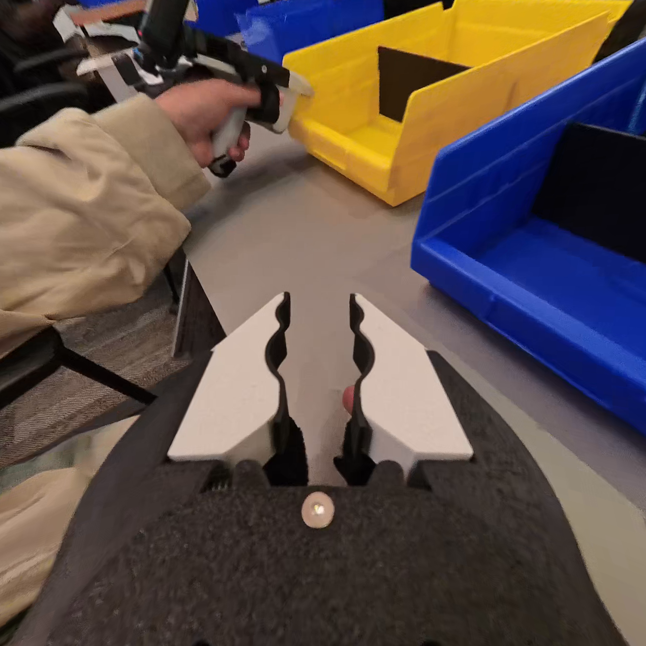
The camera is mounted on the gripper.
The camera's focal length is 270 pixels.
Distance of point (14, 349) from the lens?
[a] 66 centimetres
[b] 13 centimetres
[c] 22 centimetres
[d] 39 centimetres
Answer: [c] 22 centimetres
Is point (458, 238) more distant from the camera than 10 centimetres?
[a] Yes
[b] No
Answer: [a] Yes
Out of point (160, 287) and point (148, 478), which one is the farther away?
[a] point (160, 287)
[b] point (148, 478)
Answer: [a] point (160, 287)
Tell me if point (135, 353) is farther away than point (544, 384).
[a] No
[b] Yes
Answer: [b] Yes
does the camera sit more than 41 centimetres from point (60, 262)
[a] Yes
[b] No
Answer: [b] No
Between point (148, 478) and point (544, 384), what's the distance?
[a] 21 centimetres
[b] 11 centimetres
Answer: [a] 21 centimetres
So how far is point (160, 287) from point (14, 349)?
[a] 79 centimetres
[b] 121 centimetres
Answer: [b] 121 centimetres
